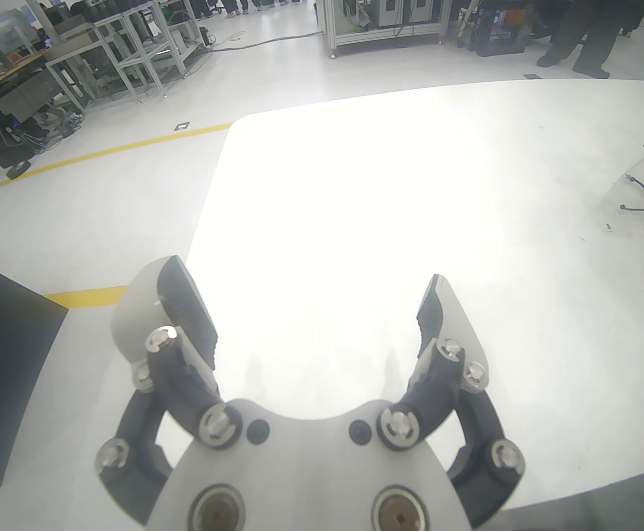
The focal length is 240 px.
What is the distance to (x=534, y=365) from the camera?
17.7cm

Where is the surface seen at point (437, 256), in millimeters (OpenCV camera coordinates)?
(129, -10, 245)

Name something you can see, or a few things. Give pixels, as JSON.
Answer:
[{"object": "clear tray", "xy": [624, 200]}]

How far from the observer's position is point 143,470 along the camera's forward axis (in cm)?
5.9

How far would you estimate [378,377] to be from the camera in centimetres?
19.0

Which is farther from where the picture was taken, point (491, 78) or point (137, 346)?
point (491, 78)

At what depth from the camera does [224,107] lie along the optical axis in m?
2.172

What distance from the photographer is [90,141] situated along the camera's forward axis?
2311mm

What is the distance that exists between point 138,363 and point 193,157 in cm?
211.0

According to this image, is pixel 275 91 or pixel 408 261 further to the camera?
pixel 275 91

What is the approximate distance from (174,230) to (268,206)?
1304 millimetres

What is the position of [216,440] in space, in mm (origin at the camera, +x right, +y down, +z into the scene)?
(-22, 41, 55)

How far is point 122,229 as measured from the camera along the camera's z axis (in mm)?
1465

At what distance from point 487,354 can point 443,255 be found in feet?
0.329

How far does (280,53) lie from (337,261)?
3621mm

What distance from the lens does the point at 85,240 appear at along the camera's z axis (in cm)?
147.1

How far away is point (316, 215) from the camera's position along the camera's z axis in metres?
0.298

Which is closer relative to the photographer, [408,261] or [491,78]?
[408,261]
